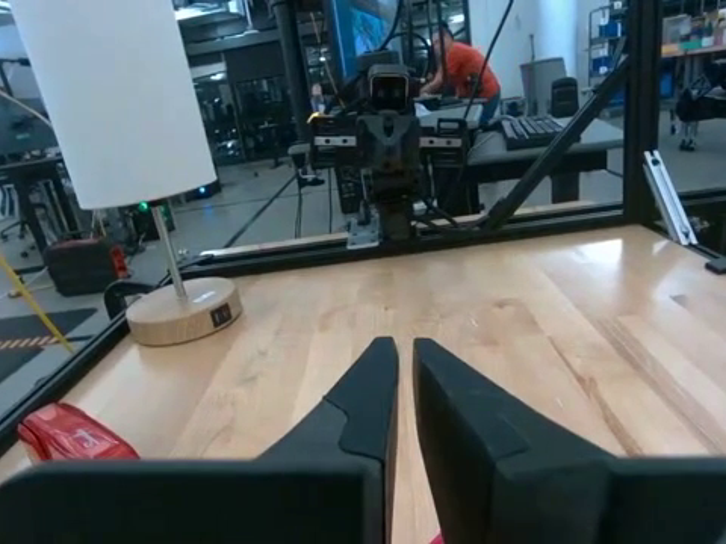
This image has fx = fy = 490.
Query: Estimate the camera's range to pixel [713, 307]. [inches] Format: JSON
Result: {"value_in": 18.4}
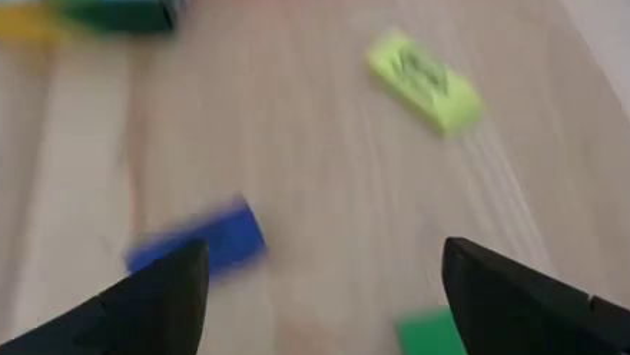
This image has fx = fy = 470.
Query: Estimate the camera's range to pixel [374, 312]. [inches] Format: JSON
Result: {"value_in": 6.0}
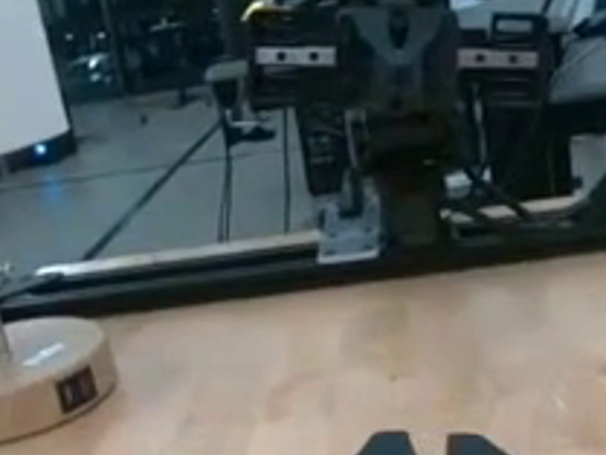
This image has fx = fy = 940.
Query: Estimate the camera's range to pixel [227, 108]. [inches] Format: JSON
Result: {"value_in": 50.2}
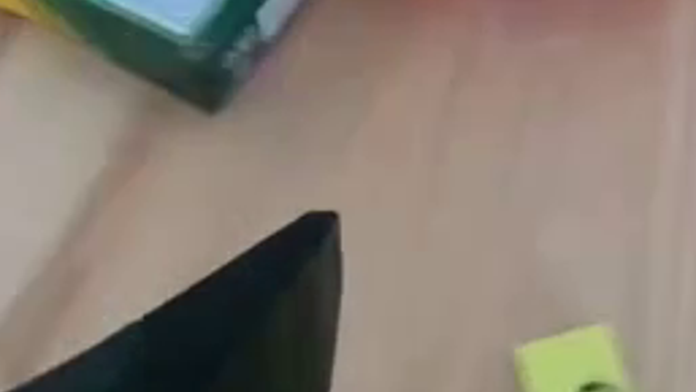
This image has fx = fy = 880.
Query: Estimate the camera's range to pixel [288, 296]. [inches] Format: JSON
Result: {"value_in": 3.3}
